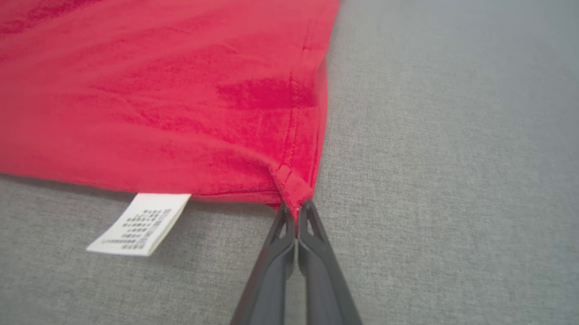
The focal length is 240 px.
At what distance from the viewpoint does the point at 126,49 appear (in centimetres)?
17.9

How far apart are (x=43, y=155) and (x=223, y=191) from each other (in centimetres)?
10.4

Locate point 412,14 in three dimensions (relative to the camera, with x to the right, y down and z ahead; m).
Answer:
(0.125, -0.151, 0.249)

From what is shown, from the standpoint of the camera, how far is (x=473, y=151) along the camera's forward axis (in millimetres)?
139

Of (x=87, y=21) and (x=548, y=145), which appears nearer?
(x=548, y=145)

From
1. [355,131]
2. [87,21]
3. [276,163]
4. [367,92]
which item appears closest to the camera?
[276,163]

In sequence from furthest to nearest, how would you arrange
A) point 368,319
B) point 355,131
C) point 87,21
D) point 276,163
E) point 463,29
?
point 463,29 > point 87,21 > point 355,131 > point 276,163 > point 368,319

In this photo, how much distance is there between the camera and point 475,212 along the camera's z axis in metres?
0.119

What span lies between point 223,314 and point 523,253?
14.7 cm

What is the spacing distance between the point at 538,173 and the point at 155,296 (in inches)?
8.57

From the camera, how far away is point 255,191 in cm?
11.8

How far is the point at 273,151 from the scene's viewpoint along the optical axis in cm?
13.2

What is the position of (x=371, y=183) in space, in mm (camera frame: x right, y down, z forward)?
(44, 11, 125)

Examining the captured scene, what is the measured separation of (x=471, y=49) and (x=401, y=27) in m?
0.064

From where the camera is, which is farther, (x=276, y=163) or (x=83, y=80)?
(x=83, y=80)

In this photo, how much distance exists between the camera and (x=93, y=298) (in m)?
0.097

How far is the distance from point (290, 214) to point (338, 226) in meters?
0.032

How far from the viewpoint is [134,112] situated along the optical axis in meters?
0.147

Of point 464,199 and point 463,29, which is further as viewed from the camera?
point 463,29

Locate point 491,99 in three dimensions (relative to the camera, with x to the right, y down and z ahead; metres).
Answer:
(0.144, -0.045, 0.167)

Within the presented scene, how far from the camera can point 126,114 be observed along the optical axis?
0.146 metres

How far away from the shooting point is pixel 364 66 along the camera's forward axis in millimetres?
185
